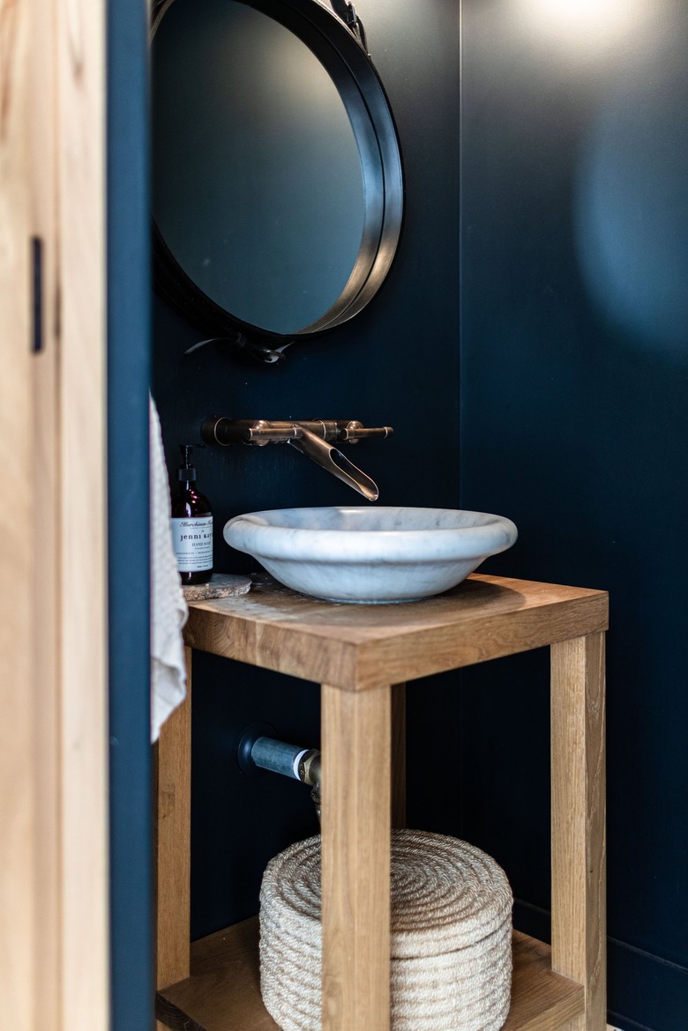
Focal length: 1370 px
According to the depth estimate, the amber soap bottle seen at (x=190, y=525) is one hundred ninety-eight centimetres from the camera.
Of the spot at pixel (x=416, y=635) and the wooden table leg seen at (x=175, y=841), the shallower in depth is the spot at pixel (x=416, y=635).
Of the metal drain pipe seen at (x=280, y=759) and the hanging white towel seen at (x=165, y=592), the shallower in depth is the hanging white towel.
